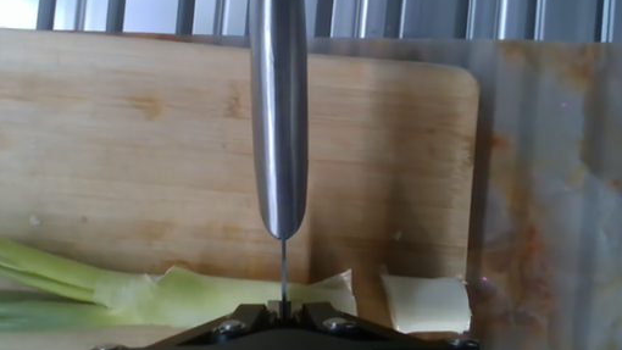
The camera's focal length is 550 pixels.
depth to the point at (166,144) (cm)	29.6
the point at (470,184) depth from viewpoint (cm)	30.1
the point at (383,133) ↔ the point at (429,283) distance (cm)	8.3
